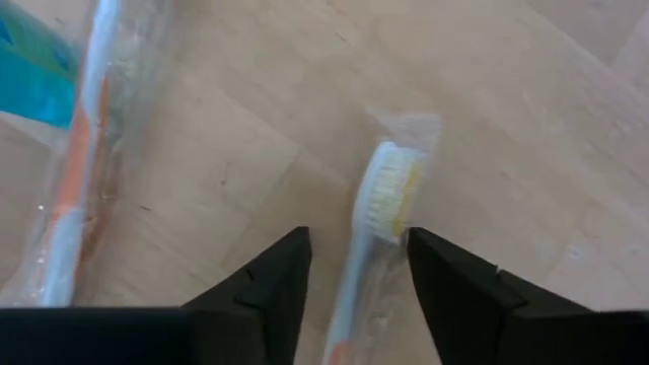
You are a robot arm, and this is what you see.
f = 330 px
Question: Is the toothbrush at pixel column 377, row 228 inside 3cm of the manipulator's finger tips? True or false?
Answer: True

